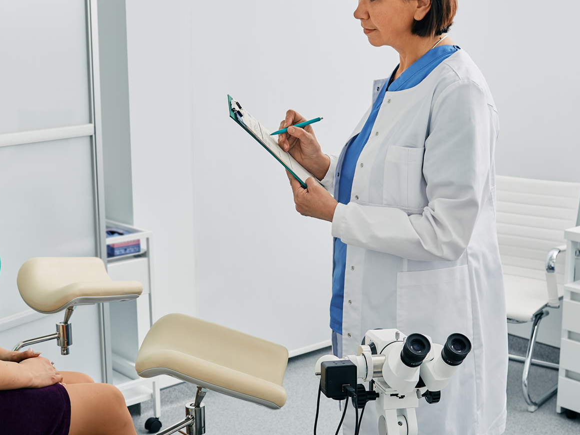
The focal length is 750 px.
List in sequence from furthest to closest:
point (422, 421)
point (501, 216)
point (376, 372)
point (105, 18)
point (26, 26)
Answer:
point (501, 216) > point (105, 18) > point (26, 26) > point (422, 421) > point (376, 372)

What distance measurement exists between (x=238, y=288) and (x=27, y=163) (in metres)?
1.09

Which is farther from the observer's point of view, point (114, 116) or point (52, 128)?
point (114, 116)

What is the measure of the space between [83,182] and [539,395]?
2011 mm

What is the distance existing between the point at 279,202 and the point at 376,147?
1.64 meters

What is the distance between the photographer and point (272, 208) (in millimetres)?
3166

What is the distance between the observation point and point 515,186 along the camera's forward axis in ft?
11.3

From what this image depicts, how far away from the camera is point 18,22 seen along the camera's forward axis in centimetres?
225

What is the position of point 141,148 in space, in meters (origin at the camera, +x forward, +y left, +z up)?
(2.84, 0.57, 0.26)

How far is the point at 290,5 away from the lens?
10.1ft

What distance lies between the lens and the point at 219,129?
2.96 meters

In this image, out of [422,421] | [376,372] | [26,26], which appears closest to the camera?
[376,372]

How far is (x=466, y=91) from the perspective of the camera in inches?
57.3

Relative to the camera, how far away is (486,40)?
3700 mm

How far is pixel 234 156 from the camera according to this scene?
3.01 m

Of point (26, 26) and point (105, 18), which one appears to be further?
point (105, 18)

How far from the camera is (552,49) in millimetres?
3472

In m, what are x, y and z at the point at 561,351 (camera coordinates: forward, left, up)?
(2.86, -1.01, -0.50)

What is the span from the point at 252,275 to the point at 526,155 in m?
1.46

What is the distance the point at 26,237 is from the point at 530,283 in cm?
210

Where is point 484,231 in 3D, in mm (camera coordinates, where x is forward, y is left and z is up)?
(1579, -403, -30)

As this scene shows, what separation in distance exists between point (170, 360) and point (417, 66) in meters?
0.78

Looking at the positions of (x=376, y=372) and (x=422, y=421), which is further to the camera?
(x=422, y=421)
